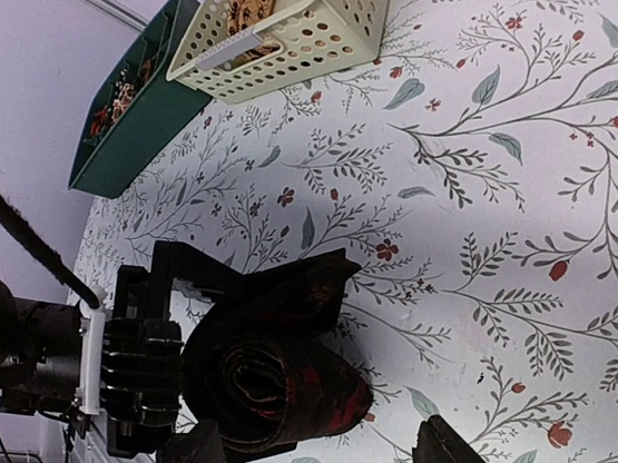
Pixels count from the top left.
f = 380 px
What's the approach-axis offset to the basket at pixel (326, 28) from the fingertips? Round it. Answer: 23 cm
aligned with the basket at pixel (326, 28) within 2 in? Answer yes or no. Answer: no
